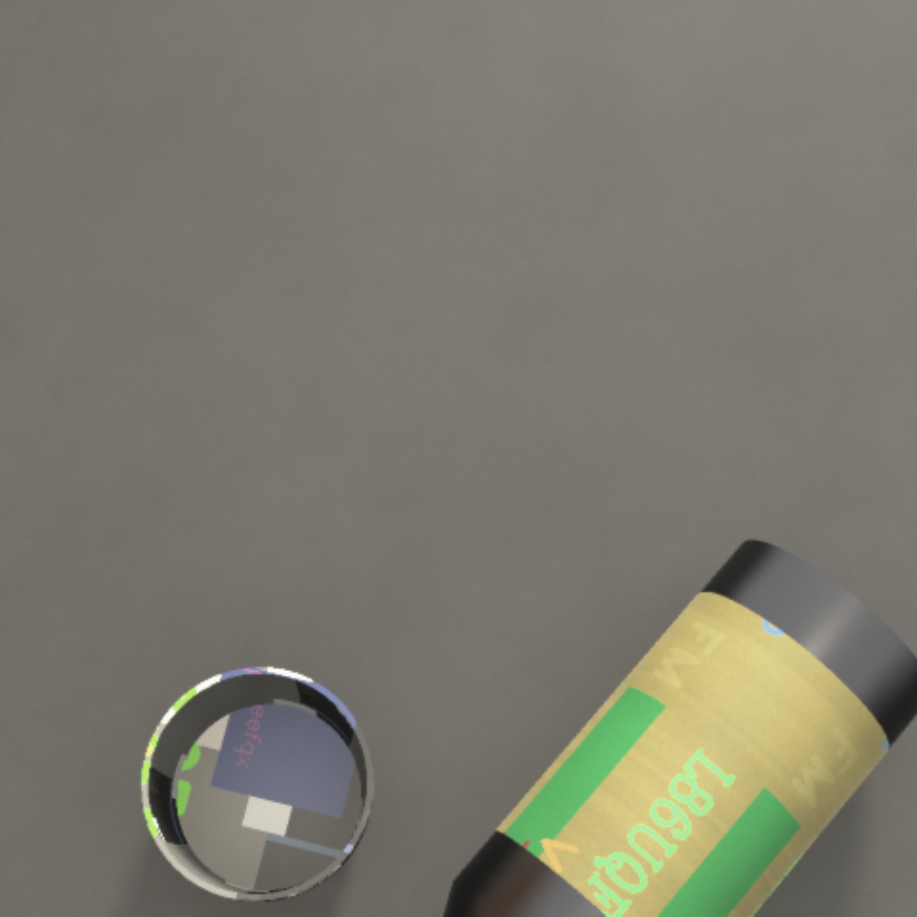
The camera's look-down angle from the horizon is 76 degrees.
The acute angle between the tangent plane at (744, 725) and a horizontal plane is 3 degrees.
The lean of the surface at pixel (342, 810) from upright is 90 degrees.
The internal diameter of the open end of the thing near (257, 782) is 45 mm.
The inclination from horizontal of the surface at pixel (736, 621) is 38 degrees.
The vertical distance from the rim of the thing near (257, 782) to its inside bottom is 31 mm.
